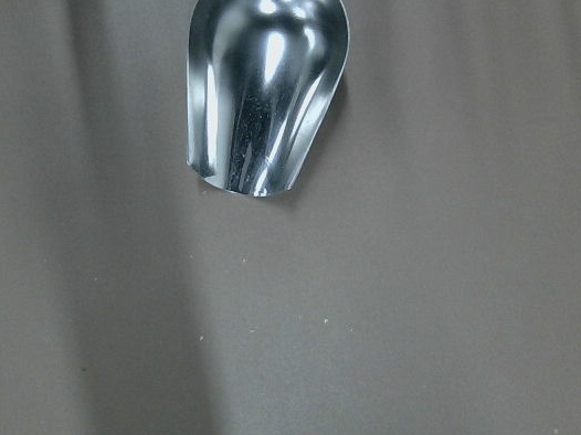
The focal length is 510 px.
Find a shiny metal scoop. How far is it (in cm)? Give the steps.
Pixel: (270, 31)
Edges: (188, 61), (345, 61)
Span in the image = 345 - 188 = 157 px
Physical span ≈ 9.7 cm
Depth = focal length × physical span / span in the image = 510 × 9.7 / 157 = 31.5 cm
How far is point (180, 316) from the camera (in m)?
0.34
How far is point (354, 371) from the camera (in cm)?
34.6
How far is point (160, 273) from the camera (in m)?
0.34
